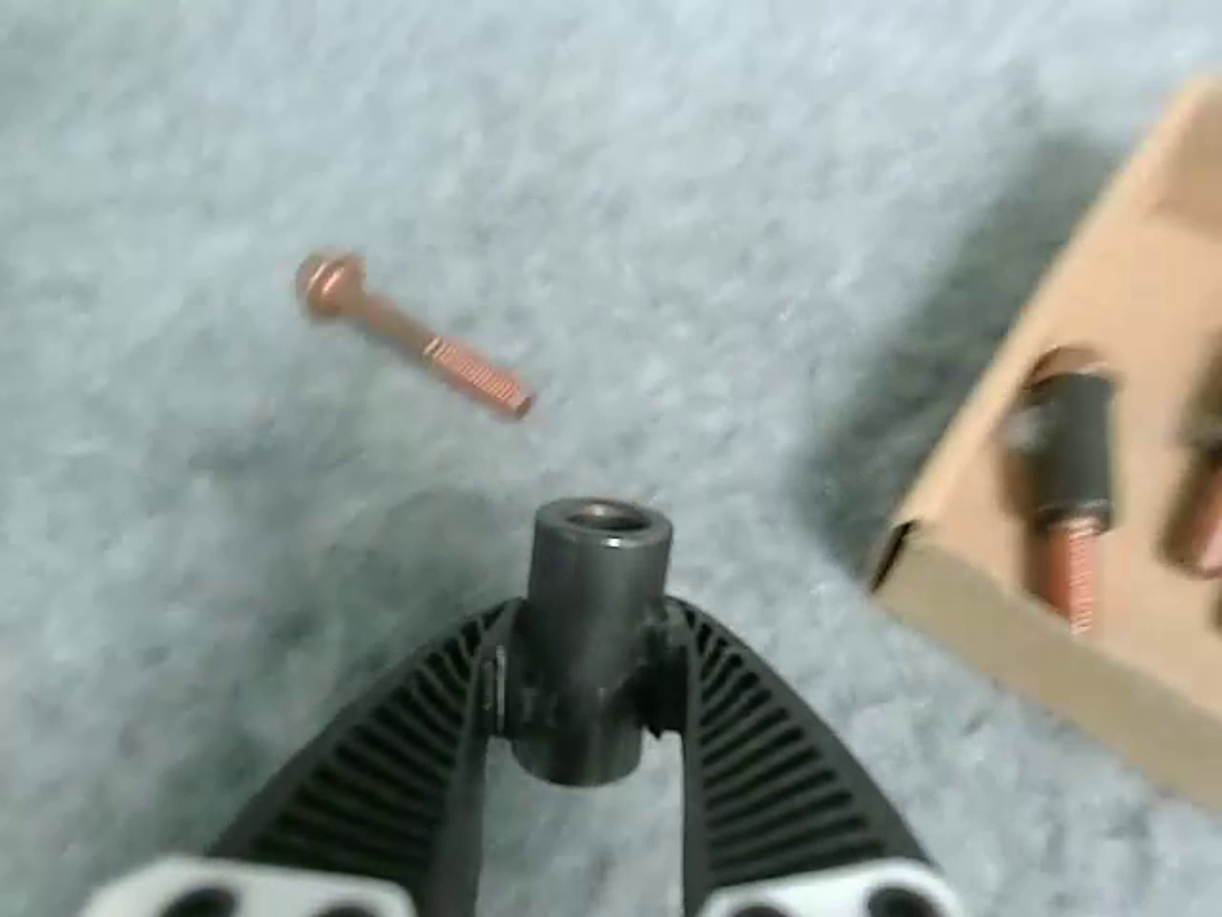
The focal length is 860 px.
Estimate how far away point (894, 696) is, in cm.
18.4
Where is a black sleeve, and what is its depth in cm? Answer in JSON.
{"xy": [596, 619], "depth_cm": 11.1}
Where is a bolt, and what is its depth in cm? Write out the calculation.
Pixel: (411, 339)
Opposite edges: (298, 268), (532, 390)
Size in the image = sqrt((532 - 298)**2 + (390 - 268)**2) = 264 px
Real size ~ 7.5 cm
Distance from the camera = focal length * real size / size in the image = 860 * 7.5 / 264 = 24.4 cm
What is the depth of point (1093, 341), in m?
0.227
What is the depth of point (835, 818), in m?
0.085
